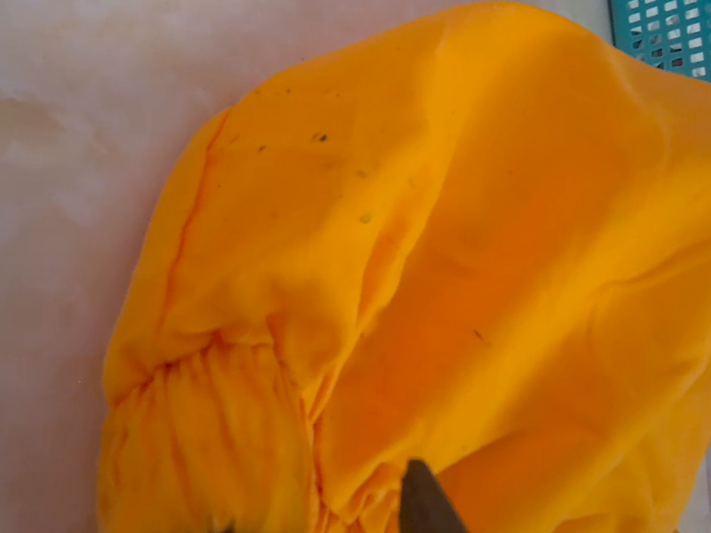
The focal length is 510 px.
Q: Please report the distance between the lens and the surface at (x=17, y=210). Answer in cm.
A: The depth is 11.2 cm.
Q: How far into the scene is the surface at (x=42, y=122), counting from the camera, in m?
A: About 0.115 m from the camera.
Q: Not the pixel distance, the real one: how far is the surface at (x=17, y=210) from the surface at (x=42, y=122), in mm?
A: 21 mm
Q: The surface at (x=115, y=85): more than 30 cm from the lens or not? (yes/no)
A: No.
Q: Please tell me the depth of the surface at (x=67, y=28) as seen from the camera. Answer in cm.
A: The surface at (x=67, y=28) sits about 11.7 cm away.
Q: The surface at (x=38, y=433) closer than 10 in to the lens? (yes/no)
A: Yes.
